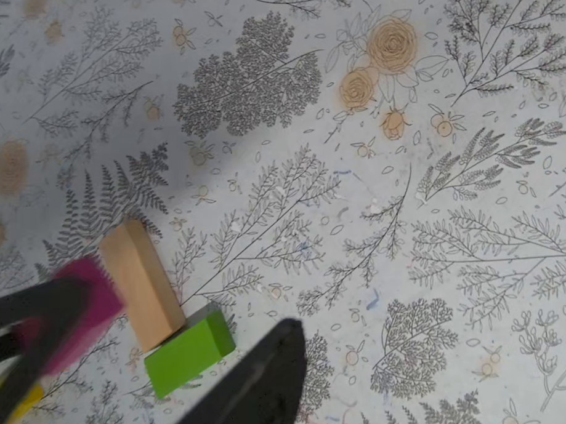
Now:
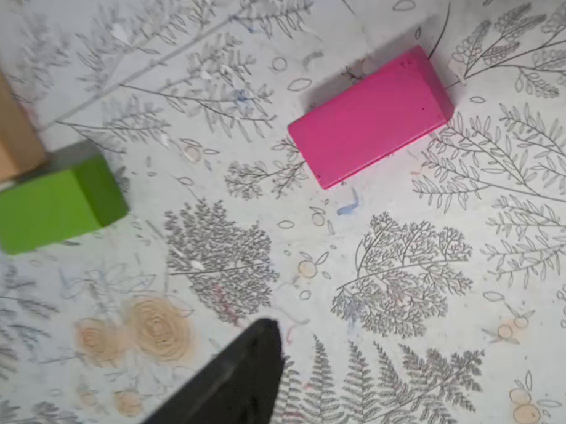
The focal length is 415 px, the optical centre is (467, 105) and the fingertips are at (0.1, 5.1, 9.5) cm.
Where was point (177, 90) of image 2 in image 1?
[267, 253]
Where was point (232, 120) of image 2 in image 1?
[299, 263]
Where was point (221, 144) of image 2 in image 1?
[293, 281]
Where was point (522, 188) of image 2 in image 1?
[472, 258]
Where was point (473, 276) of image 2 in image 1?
[457, 330]
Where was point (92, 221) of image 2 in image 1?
[216, 353]
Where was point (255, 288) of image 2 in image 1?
[318, 385]
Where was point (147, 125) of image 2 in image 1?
[249, 281]
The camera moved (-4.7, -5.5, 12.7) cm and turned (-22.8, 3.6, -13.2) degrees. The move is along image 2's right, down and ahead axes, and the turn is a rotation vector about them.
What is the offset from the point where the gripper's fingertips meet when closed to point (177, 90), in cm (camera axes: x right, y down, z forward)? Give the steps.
Same point in image 1: (267, 253)
Lens distortion: small, but non-square pixels can throw off triangulation
Depth ≈ 18.4 cm
Right of the camera = (x - centre x) · depth / focal length = (177 - 467) · 18.4 / 415 = -12.9 cm
Down from the camera = (y - centre y) · depth / focal length = (90 - 105) · 18.4 / 415 = -0.7 cm
Offset = (right, down, depth) - fingertips = (-12.9, -0.7, 18.4) - (0.1, 5.1, 9.5) = (-13.0, -5.8, 8.9) cm
Would closing now pinch that exact spot? no
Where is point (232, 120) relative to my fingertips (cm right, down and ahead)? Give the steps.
Same point in image 1: (299, 263)
Lens distortion: small, but non-square pixels can throw off triangulation
Depth ≈ 18.4 cm
Right of the camera = (x - centre x) · depth / focal length = (232 - 467) · 18.4 / 415 = -10.4 cm
Down from the camera = (y - centre y) · depth / focal length = (120 - 105) · 18.4 / 415 = 0.7 cm
Offset = (right, down, depth) - fingertips = (-10.4, 0.7, 18.4) - (0.1, 5.1, 9.5) = (-10.5, -4.4, 8.9) cm
Would closing now pinch that exact spot? no
